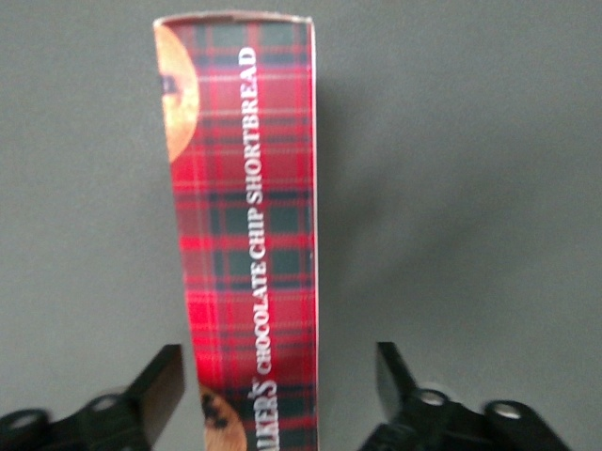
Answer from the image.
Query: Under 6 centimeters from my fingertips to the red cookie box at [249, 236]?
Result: no
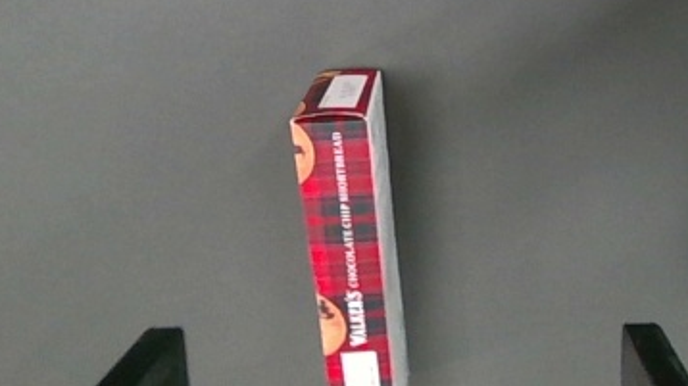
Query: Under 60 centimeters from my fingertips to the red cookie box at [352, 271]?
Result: yes
